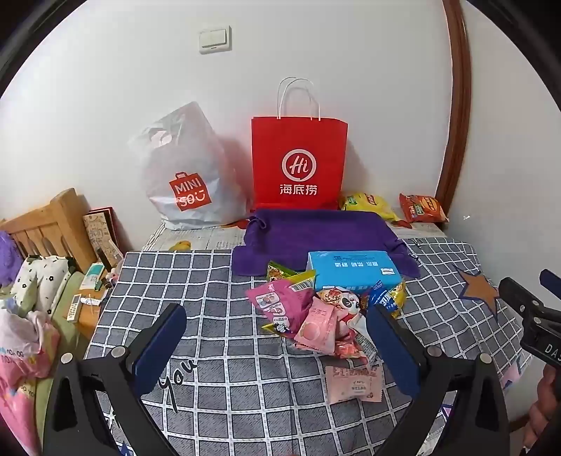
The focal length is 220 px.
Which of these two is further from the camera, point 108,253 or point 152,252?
point 108,253

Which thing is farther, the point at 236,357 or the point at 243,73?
the point at 243,73

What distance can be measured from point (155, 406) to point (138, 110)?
28.27 inches

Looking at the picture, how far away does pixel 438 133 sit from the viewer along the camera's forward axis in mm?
522

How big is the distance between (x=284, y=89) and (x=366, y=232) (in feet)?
1.441

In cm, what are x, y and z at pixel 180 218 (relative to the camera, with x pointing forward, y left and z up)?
(52.1, 25.3, 6.7)

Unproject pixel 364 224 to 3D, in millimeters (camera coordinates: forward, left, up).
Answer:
(549, -236, 54)

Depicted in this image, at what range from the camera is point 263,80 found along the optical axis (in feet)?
1.481

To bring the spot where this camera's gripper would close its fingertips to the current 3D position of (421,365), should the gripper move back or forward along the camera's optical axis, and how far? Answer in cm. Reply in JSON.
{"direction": "back", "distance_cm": 7.8}

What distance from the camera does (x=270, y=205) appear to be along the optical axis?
56.4 centimetres

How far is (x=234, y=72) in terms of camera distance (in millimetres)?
431

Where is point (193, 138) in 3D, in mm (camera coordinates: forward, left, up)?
(394, 177, 225)

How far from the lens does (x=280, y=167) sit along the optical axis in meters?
0.505

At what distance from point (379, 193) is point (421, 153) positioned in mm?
224

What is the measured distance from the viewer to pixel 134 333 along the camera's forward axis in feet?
0.876

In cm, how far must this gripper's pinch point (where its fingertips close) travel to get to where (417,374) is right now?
9.3

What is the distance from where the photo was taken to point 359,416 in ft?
0.616

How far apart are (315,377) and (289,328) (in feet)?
0.254

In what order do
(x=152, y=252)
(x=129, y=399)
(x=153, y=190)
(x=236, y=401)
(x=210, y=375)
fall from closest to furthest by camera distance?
1. (x=129, y=399)
2. (x=236, y=401)
3. (x=210, y=375)
4. (x=152, y=252)
5. (x=153, y=190)

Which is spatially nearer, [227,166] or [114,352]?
[114,352]

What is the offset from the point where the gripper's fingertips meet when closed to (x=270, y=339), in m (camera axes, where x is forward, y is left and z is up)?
(0.161, 0.010, -0.102)

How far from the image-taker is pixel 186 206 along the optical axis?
1.641 ft

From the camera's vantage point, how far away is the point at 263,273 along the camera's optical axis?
381mm

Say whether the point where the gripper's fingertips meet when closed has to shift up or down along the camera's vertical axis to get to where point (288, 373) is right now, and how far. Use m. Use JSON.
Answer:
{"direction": "down", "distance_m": 0.131}

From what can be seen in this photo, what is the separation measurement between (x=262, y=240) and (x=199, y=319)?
224 mm

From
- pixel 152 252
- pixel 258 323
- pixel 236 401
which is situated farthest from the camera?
pixel 152 252

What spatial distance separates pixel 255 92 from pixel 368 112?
1.082ft
